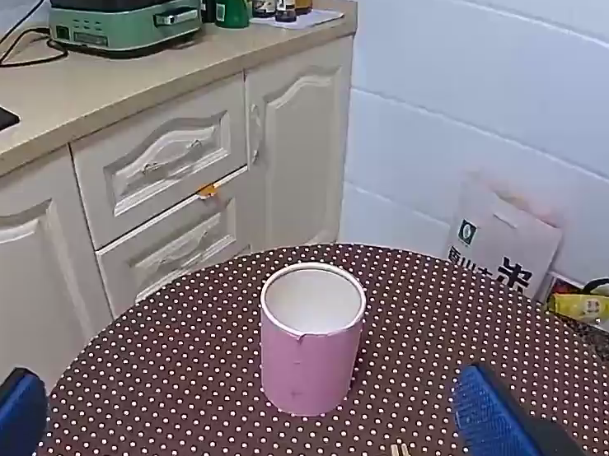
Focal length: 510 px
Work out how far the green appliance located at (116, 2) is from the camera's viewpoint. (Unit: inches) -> It's 34.2 inches away.
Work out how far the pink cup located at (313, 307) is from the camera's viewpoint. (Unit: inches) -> It's 16.4 inches away.
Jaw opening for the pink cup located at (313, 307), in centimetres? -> Probably around 7.4 centimetres.
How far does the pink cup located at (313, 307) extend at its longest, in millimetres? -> I'd guess 129 millimetres.
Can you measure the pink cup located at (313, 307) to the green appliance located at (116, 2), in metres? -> Roughly 0.734 metres.
